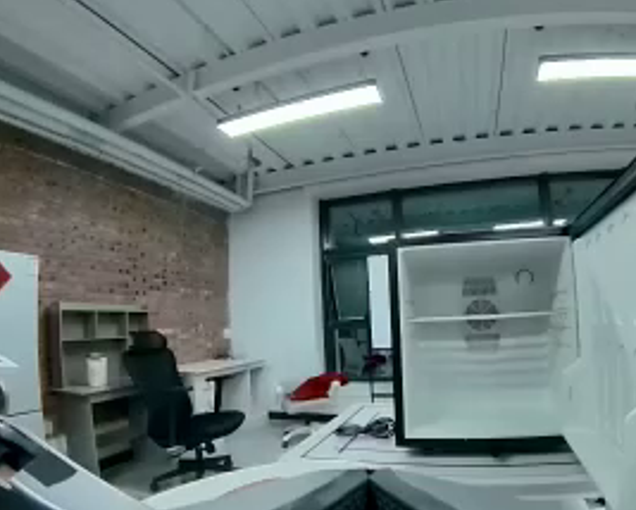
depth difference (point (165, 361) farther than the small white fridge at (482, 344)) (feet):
5.7
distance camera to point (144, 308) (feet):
10.6
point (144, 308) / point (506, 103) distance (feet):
12.5
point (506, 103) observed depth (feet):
9.5
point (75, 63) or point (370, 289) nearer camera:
point (75, 63)
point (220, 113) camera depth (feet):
10.0
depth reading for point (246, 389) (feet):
12.6
